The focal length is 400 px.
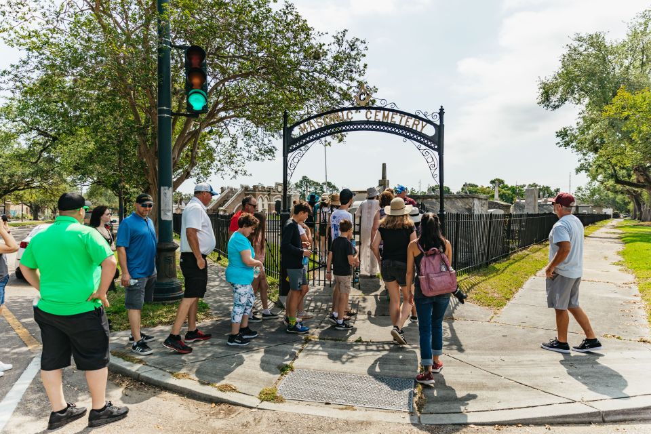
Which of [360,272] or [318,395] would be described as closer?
[318,395]

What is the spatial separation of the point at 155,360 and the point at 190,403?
3.41 feet

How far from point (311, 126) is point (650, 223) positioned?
59351 mm

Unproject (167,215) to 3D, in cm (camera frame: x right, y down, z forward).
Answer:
(-275, -2, 689)

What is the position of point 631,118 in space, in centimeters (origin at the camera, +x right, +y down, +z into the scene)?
(1852, -597, 2397)

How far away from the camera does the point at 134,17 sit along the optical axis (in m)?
9.66

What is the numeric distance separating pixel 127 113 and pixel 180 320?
956 centimetres

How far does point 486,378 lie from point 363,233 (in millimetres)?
4034

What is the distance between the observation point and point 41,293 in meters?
3.22

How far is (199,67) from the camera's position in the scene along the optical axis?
6.16m

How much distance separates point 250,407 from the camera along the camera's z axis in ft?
11.9

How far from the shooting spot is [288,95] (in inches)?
420

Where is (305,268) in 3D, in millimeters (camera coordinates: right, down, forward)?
(-292, 747, 5777)

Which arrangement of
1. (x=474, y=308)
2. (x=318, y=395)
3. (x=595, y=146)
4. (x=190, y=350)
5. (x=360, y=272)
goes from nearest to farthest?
(x=318, y=395), (x=190, y=350), (x=474, y=308), (x=360, y=272), (x=595, y=146)

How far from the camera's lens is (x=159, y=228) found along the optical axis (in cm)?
691

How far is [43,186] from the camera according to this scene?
3406 cm

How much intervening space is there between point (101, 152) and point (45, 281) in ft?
34.9

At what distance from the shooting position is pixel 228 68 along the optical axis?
1094 centimetres

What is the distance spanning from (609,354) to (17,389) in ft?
21.3

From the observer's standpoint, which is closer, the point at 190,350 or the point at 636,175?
the point at 190,350

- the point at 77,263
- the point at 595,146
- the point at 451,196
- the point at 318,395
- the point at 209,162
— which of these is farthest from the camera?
the point at 595,146

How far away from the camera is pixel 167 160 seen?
6941 mm

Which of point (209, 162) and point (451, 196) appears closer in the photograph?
point (451, 196)
